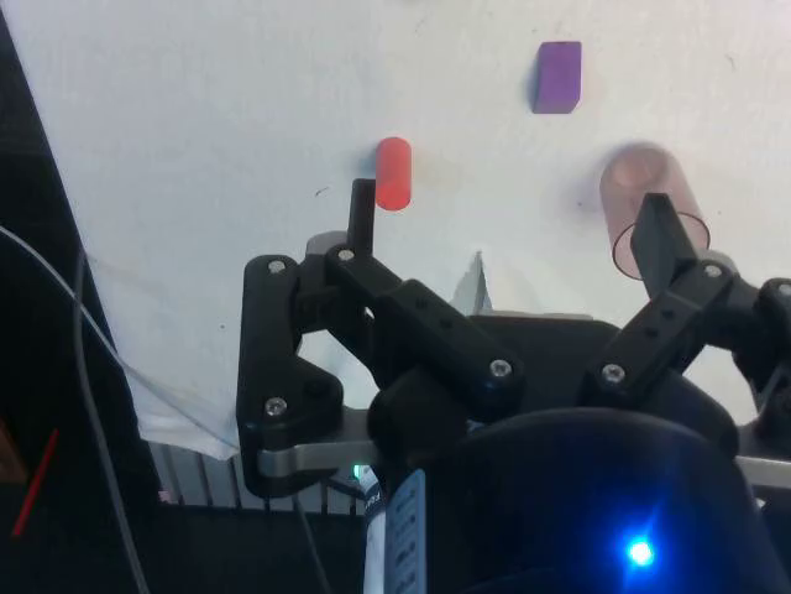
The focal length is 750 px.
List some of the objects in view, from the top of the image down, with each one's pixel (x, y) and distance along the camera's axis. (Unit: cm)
purple block: [559, 63], 54.1 cm
red cylinder: [393, 155], 59.0 cm
clear pink cup: [637, 171], 59.6 cm

